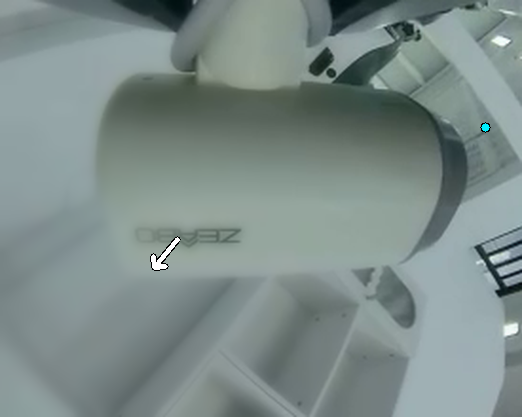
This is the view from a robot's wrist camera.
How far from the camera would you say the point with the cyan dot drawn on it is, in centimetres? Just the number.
253.6
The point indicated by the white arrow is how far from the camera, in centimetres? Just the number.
9.7
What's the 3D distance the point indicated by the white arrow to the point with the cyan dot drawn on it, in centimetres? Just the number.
356.2
